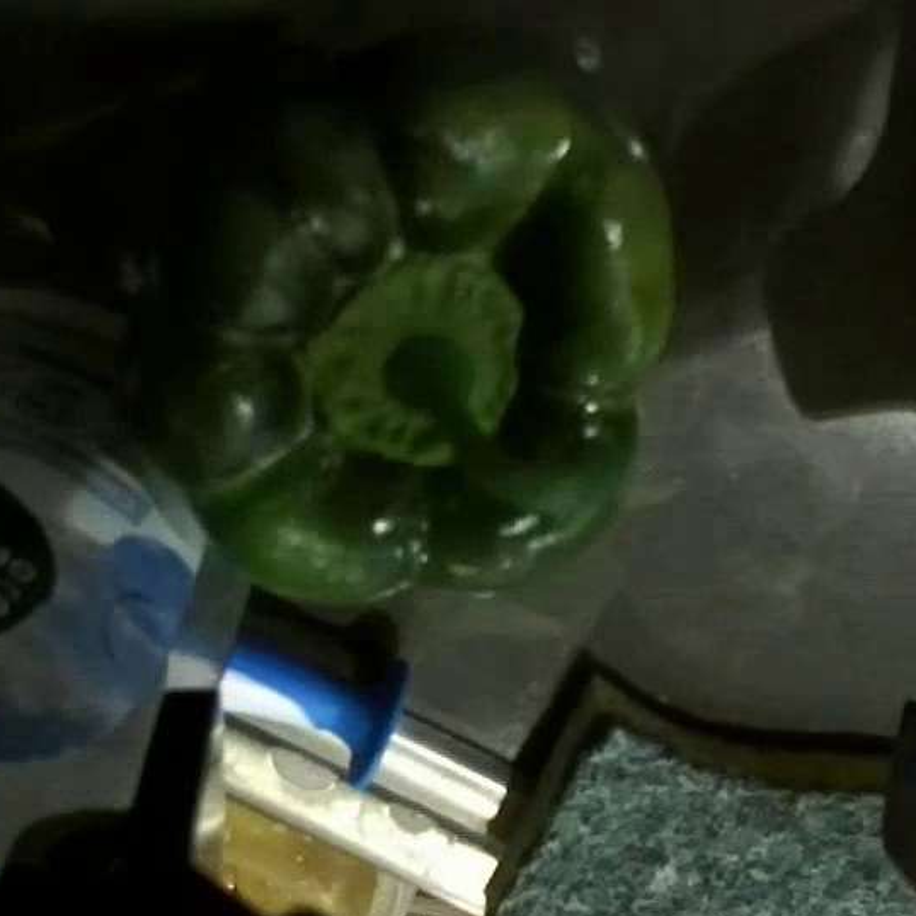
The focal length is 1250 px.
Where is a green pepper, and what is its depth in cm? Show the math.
Position in the image: (411, 309)
Endpoints: (147, 366), (668, 316)
Size in pixels = sqrt((668 - 147)^2 + (366 - 316)^2) = 523 px
Actual size: about 7.0 cm
Distance = focal length * actual size / size in pixels = 1250 * 7.0 / 523 = 16.7 cm
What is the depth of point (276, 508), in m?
0.177
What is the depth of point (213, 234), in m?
0.159
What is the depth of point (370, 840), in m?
0.313
